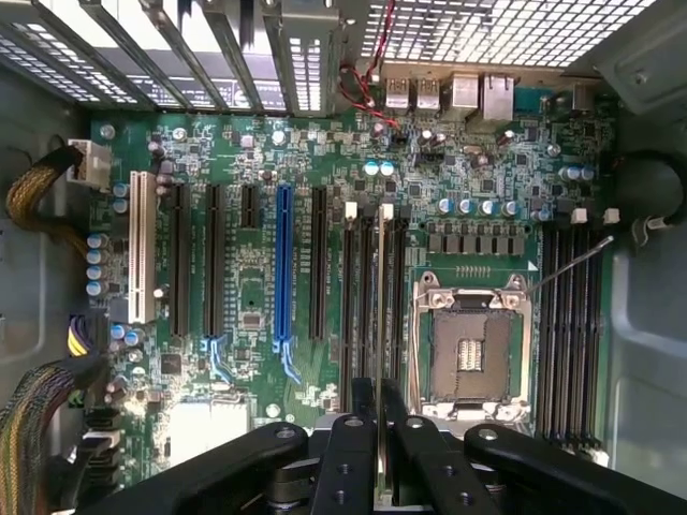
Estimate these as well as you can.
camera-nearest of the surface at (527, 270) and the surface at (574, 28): the surface at (574, 28)
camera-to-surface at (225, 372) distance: 255 mm
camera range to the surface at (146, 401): 253 mm
